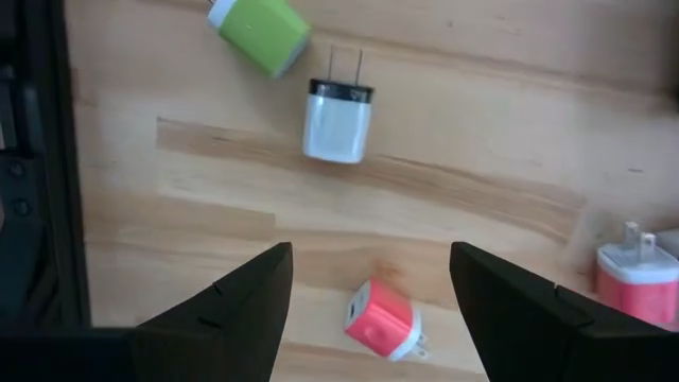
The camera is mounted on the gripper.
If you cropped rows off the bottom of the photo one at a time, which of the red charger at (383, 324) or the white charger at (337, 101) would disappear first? The red charger.
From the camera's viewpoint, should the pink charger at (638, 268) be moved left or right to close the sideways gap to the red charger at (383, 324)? Left.
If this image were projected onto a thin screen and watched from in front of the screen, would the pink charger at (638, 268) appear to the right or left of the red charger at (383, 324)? Right.
